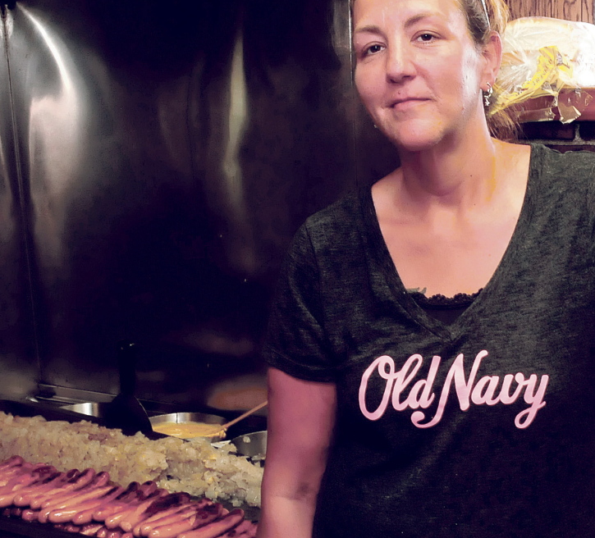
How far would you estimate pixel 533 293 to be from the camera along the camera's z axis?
132 cm

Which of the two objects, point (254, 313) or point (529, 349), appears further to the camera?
point (254, 313)

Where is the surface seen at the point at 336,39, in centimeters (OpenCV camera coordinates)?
(11, -67, 262)

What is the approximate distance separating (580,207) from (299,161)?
4.88ft

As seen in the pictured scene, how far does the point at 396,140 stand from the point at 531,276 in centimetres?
29

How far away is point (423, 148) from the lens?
54.6 inches

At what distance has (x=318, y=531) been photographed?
4.80 ft

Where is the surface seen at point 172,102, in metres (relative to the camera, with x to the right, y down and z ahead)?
(-0.42, -0.56, 2.98)

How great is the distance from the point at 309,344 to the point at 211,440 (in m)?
1.45

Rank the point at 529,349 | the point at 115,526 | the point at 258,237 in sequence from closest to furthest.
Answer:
the point at 529,349, the point at 115,526, the point at 258,237

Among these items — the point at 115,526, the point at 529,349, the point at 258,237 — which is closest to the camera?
the point at 529,349

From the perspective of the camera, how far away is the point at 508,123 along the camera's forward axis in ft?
6.67

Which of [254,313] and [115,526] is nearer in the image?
[115,526]

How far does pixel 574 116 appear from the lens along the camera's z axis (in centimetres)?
228

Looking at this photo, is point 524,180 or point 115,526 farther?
point 115,526

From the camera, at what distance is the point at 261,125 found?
2820 mm

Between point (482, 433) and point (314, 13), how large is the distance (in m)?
1.67

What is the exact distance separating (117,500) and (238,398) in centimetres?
78

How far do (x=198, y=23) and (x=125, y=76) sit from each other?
1.19 feet

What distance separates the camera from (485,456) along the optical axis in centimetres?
131

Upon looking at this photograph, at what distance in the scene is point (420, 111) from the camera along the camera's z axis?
1363mm

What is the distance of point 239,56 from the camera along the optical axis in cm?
282

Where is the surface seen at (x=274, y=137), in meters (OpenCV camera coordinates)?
(-0.07, -0.41, 2.80)
